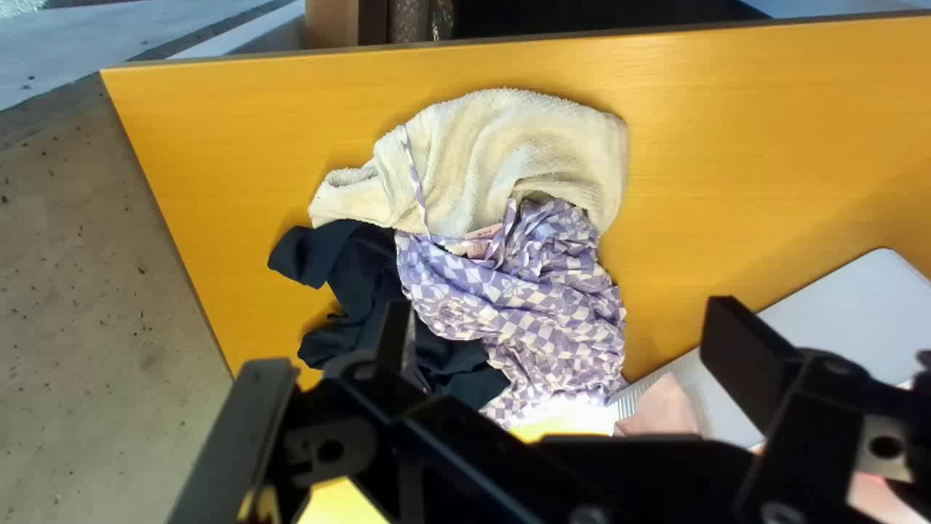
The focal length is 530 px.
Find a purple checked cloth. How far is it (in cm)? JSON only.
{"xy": [528, 299], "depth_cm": 53.9}
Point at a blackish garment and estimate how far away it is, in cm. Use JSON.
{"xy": [337, 253], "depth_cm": 60.0}
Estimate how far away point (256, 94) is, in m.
0.54
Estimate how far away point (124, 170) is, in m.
0.57
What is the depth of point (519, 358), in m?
0.66
